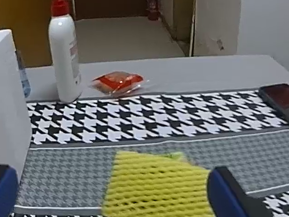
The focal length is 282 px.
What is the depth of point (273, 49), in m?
1.37
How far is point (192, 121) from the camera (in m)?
0.41
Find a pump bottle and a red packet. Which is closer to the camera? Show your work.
Pump bottle: pixel (65, 55), depth ≈ 44.4 cm
Red packet: pixel (117, 82), depth ≈ 49.0 cm
Depths: 44.4 < 49.0
Answer: pump bottle
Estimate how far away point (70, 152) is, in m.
0.37
